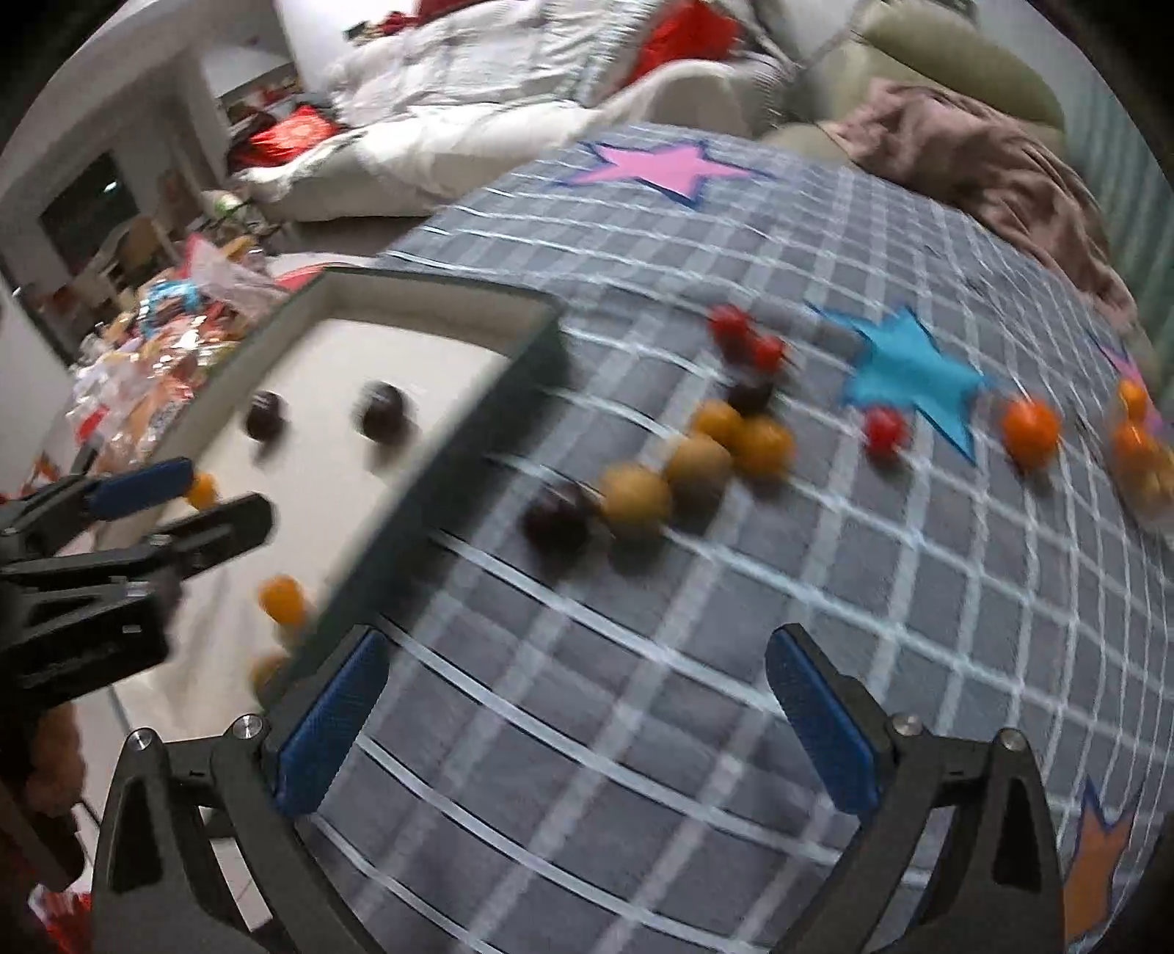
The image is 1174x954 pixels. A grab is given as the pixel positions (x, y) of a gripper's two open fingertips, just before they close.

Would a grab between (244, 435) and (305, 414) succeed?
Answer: Yes

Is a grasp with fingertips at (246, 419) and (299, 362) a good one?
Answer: No

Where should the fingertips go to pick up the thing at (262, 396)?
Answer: [[244, 458], [302, 395]]

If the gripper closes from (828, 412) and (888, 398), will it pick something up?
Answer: No

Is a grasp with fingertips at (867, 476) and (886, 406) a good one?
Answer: Yes

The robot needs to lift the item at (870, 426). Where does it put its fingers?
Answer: [[843, 412], [912, 465]]

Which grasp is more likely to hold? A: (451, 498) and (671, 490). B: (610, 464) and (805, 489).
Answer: B

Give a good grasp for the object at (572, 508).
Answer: [[652, 435], [704, 532]]

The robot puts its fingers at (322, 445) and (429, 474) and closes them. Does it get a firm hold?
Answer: No

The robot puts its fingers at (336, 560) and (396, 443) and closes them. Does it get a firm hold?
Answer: No

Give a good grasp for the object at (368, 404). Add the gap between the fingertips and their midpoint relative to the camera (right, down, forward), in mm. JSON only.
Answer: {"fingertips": [[349, 456], [431, 396]], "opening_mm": 49, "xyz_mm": [-88, -36, 199]}

